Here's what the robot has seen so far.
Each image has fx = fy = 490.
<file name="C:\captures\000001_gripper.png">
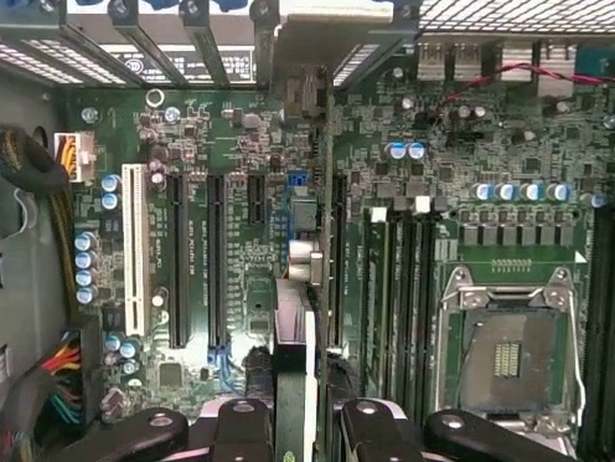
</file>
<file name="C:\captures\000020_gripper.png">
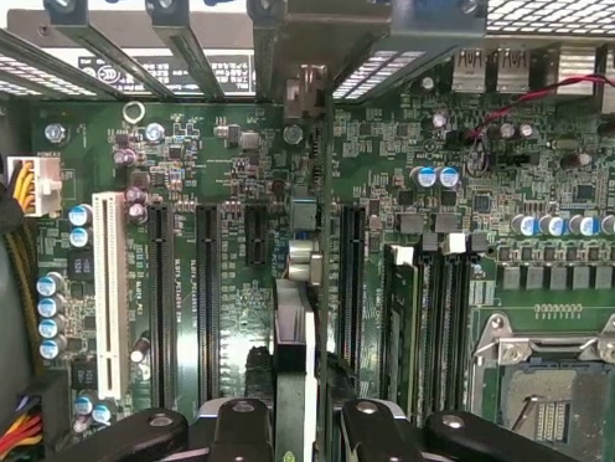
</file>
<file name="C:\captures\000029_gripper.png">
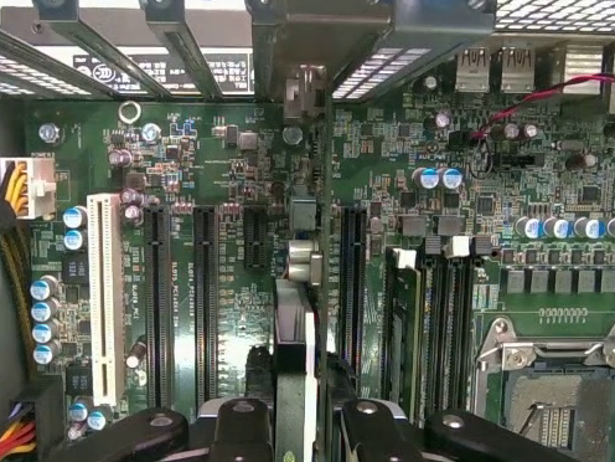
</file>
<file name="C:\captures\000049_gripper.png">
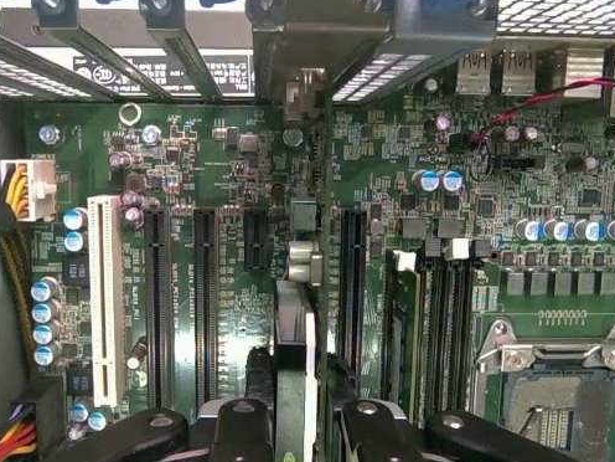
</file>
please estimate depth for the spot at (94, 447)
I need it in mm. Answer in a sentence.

The spot at (94, 447) has a depth from the camera of 87 millimeters.

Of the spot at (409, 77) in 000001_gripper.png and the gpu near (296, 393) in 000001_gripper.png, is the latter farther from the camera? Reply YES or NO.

NO

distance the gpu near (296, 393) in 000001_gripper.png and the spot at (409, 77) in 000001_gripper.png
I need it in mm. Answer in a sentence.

Measured in 3D, the distance from the gpu near (296, 393) in 000001_gripper.png to the spot at (409, 77) in 000001_gripper.png is 177 millimeters.

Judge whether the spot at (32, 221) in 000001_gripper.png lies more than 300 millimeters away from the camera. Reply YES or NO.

NO

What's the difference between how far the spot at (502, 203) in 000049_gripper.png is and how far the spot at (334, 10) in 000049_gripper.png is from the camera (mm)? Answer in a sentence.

The difference in camera distance, the spot at (502, 203) in 000049_gripper.png minus the spot at (334, 10) in 000049_gripper.png, is 121 millimeters.

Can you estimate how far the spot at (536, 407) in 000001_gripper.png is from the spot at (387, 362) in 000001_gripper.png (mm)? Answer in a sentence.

The distance separating the spot at (387, 362) in 000001_gripper.png and the spot at (536, 407) in 000001_gripper.png is roughly 88 millimeters.

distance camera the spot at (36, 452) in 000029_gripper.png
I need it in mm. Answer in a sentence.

The camera sees the spot at (36, 452) in 000029_gripper.png at a depth of 185 millimeters.

